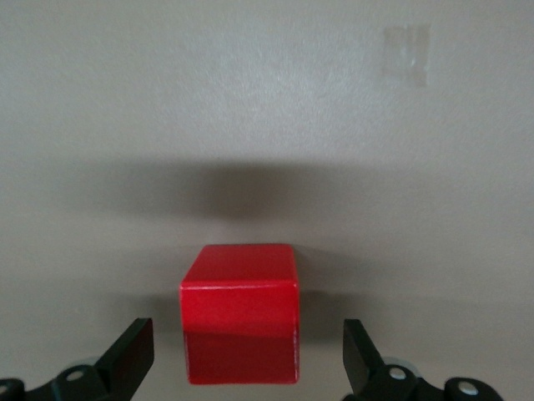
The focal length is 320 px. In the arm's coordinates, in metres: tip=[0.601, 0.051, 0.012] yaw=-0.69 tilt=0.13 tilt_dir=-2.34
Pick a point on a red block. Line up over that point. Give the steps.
Red block: pixel (240, 323)
Spot straight below the gripper: (249, 326)
Offset right in the image ≈ -0.001 m
Offset up in the image ≈ 0.019 m
Image right, in the arm's axes = (cos(yaw), sin(yaw)) = (cos(-0.69), sin(-0.69)) = (0.771, -0.637)
Image up, in the arm's axes = (-sin(yaw), cos(yaw)) = (0.637, 0.771)
Move = offset right * image right + offset up * image up = -0.001 * (0.771, -0.637) + 0.019 * (0.637, 0.771) = (0.011, 0.015) m
Target = tip + move = (0.601, 0.051) + (0.011, 0.015) = (0.612, 0.066) m
Distance to move = sqrt(0.011^2 + 0.015^2) = 0.019 m
Already lined up (within 0.02 m)? 0.019 < 0.02, so yes
